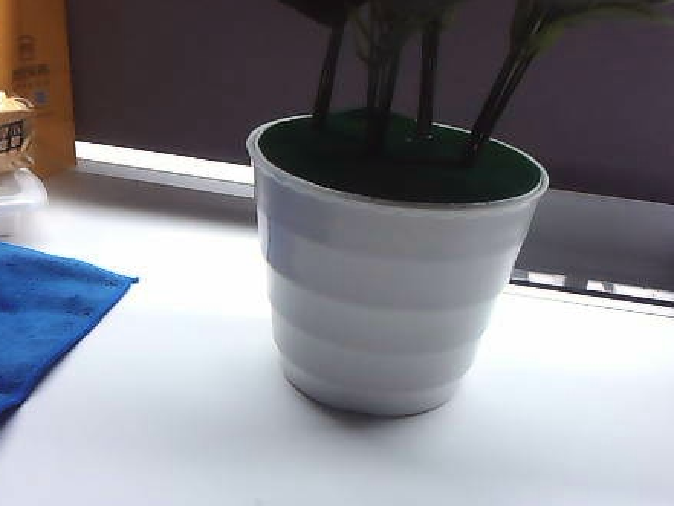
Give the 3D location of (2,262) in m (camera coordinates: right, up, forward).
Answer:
(-0.219, -0.007, 0.473)

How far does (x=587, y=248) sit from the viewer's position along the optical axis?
0.635 meters

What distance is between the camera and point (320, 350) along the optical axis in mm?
369

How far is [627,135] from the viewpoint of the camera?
2.036 ft

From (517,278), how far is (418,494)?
283 millimetres

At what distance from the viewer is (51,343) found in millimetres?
421

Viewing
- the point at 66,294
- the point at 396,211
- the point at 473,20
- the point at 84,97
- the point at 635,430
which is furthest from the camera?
the point at 84,97

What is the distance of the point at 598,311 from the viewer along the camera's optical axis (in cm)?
52.6

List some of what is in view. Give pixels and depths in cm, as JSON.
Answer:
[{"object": "white ribbed plant pot", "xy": [392, 283], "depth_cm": 33.2}, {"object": "white tabletop", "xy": [613, 505], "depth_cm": 33.3}]

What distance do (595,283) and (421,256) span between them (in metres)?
0.312

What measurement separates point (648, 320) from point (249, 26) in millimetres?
427

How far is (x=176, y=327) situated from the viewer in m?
0.458

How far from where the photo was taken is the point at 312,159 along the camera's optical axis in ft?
1.276

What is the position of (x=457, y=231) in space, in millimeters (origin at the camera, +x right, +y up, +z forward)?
(55, 10, 317)

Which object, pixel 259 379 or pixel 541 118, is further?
pixel 541 118

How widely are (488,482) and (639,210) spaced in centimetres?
36.9

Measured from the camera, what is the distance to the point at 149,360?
16.60 inches

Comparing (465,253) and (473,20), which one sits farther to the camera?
(473,20)
